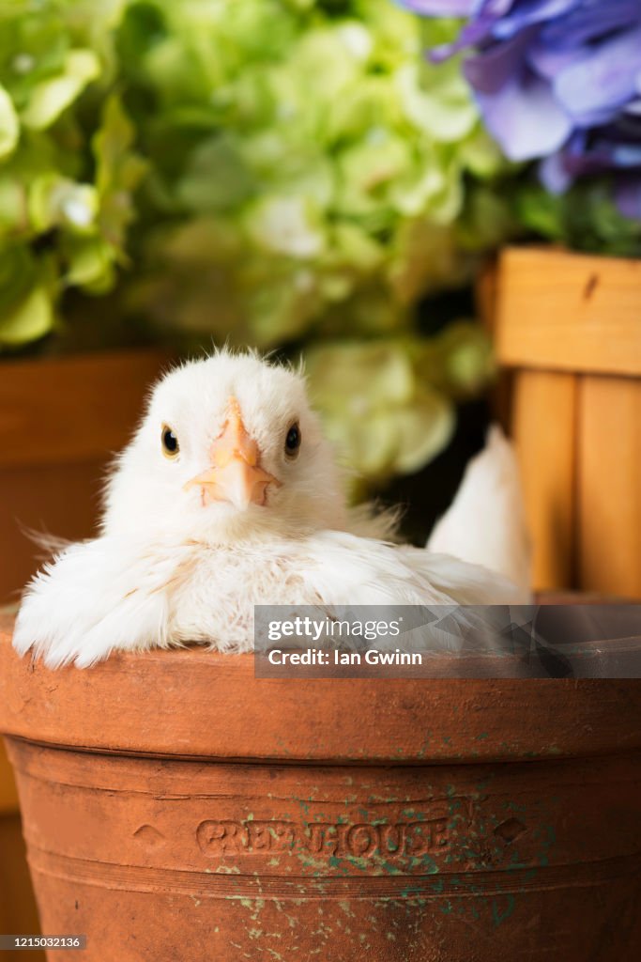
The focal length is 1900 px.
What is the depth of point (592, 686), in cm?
30.9
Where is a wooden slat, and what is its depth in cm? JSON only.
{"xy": [547, 471], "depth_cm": 48.5}
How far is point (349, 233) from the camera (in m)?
0.502
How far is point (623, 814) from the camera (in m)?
0.322
